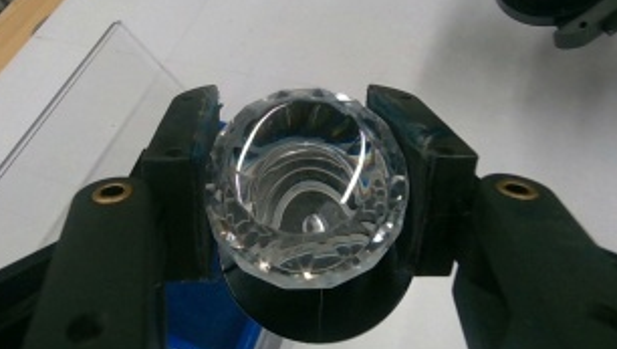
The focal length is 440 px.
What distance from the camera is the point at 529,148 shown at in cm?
25.9

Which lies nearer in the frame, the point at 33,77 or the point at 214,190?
the point at 214,190

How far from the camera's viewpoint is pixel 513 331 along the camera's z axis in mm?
68

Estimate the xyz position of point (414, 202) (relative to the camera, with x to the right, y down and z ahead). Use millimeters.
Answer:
(21, 6, 91)

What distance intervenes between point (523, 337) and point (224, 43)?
12.23 inches

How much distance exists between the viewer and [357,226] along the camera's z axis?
0.09 metres

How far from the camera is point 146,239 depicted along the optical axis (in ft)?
0.22

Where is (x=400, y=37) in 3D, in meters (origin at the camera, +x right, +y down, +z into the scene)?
(0.064, -0.098, 0.312)

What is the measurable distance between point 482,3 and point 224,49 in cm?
19.1

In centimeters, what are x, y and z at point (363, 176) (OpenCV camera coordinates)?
(1.2, 0.0, 9.7)

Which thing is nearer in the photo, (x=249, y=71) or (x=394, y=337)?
(x=394, y=337)

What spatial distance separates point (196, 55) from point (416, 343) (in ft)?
0.81

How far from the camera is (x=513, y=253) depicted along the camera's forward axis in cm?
6.9

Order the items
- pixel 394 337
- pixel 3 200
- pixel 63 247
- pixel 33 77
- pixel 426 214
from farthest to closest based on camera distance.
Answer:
1. pixel 33 77
2. pixel 394 337
3. pixel 3 200
4. pixel 426 214
5. pixel 63 247

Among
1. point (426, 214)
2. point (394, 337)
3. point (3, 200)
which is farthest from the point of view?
point (394, 337)

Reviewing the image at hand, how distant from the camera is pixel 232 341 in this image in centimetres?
21.0

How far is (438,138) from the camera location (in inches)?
3.57

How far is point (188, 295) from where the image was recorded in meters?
0.22

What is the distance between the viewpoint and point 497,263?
0.07 meters

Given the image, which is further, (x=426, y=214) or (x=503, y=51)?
(x=503, y=51)

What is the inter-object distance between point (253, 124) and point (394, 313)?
158mm

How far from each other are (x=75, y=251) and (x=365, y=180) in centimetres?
5.8

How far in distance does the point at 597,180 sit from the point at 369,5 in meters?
0.19
